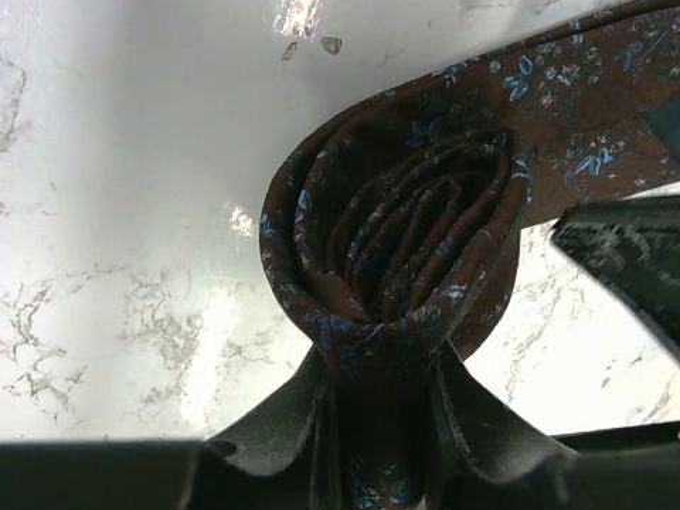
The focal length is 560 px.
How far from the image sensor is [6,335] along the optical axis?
17.1 cm

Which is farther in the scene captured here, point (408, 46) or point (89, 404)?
point (89, 404)

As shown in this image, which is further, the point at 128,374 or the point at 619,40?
the point at 128,374

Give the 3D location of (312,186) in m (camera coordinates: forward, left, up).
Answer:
(0.135, 0.006, 0.016)

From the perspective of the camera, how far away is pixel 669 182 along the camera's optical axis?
0.683 ft

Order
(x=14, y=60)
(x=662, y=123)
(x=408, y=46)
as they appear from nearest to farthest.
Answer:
(x=14, y=60), (x=408, y=46), (x=662, y=123)

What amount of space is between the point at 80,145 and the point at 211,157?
32 millimetres

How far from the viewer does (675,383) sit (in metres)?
0.354

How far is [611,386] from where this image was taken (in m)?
0.323

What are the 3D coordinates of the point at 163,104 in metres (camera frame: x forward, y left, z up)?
(0.146, 0.044, 0.038)

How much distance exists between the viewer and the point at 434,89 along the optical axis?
0.528 ft

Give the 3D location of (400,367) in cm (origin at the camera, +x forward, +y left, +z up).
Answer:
(9.9, -1.1, -2.0)

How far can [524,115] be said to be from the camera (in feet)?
0.569

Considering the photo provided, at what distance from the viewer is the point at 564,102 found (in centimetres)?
17.6

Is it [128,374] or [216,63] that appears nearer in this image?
[216,63]

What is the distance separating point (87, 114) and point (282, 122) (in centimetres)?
4.9

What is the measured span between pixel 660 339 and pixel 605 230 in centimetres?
3.4

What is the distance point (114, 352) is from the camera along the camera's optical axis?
0.187 metres

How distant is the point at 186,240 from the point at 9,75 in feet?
0.196

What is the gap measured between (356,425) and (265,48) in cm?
9.7

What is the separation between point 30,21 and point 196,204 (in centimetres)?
5.8

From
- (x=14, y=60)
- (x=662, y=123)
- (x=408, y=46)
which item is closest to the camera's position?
(x=14, y=60)

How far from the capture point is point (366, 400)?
100 millimetres
